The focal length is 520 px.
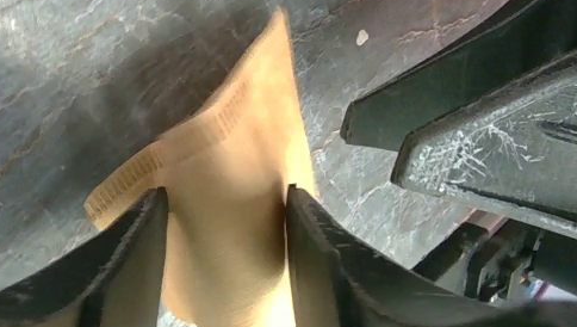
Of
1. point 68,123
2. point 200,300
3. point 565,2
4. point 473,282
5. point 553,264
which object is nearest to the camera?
point 68,123

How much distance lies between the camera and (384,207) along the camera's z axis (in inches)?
10.27

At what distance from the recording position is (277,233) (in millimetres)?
147

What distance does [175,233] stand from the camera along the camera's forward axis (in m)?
0.140

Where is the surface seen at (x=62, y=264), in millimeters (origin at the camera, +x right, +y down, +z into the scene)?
(-40, 18, 87)

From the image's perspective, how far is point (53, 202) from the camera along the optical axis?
0.129 metres

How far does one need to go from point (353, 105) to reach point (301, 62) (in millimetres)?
27

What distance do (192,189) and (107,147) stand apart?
0.087 feet

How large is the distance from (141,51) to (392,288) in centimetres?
9.0

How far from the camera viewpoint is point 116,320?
7.6cm

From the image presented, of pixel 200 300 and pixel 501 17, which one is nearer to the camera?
pixel 200 300

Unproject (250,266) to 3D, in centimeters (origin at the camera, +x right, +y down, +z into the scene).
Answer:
(-1.1, 2.8, 14.3)

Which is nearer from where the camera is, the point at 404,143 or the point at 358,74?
the point at 404,143

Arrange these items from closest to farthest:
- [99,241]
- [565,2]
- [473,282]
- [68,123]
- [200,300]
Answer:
[99,241], [68,123], [200,300], [565,2], [473,282]

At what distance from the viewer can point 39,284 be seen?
0.077 m

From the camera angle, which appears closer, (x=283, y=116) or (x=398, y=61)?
(x=283, y=116)

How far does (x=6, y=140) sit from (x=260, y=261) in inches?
2.88

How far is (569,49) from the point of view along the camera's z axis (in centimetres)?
17.8

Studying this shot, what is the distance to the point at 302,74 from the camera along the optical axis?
18.4 cm

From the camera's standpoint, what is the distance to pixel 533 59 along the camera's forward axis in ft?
0.576

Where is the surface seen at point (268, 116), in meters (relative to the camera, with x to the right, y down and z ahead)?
(-0.006, -0.013, 0.145)

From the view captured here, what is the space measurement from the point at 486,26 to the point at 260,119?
0.086 meters

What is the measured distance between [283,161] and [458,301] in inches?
3.17
